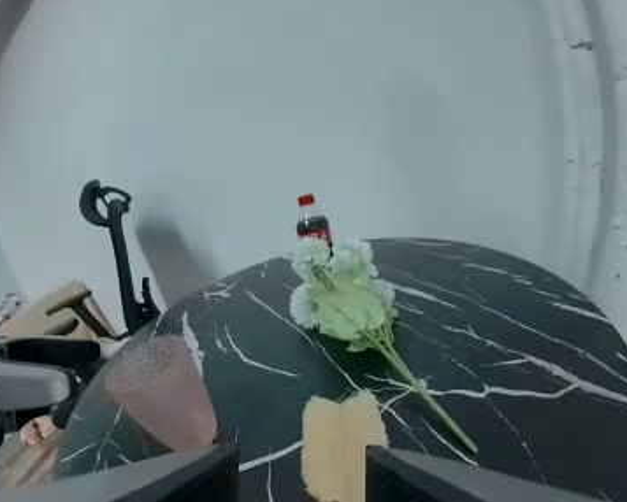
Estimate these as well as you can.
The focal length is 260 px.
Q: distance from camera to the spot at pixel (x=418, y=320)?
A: 32.2 cm.
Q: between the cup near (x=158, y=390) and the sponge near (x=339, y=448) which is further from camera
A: The cup.
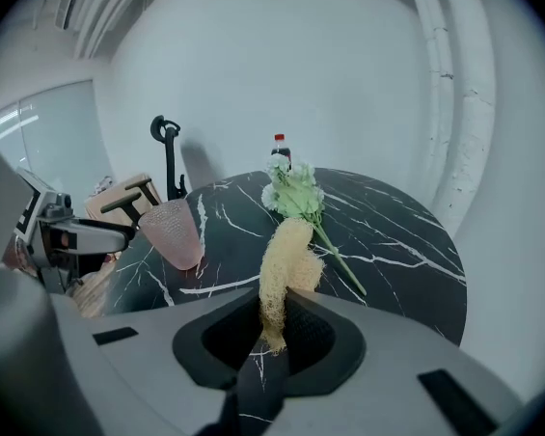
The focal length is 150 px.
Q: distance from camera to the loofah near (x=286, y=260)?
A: 10.5 cm.
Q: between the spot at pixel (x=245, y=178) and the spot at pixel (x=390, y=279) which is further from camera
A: The spot at pixel (x=245, y=178).
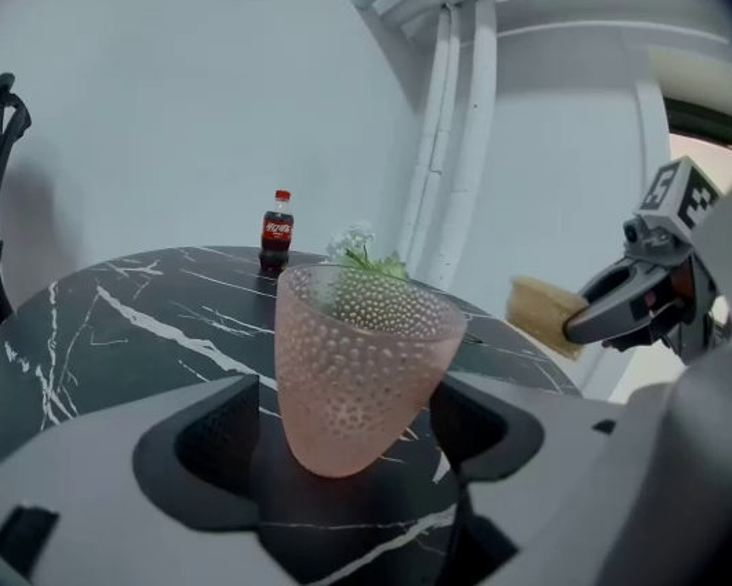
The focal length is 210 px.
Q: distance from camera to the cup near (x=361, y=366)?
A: 5.6 cm.
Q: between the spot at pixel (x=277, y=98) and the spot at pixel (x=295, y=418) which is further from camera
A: The spot at pixel (x=277, y=98).
